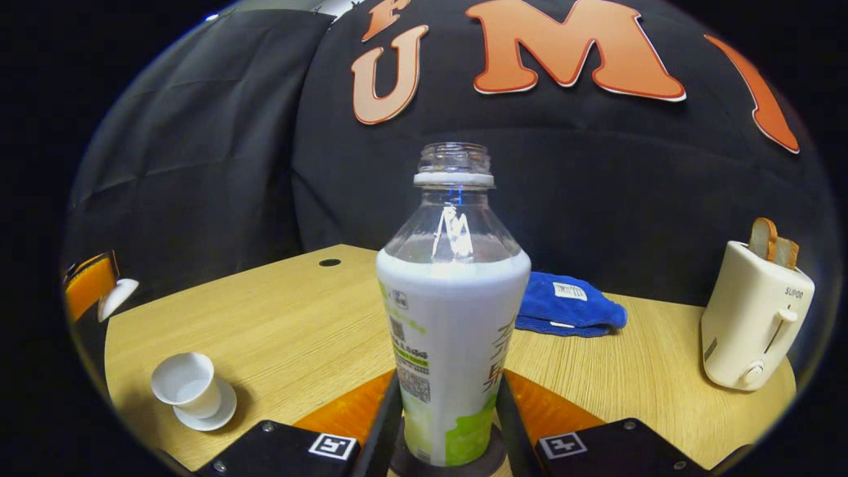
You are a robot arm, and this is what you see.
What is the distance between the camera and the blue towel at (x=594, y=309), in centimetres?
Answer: 28
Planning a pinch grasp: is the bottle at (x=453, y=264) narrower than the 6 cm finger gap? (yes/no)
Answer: Yes.
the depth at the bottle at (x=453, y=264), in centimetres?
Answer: 8
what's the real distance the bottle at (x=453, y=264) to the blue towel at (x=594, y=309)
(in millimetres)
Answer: 281
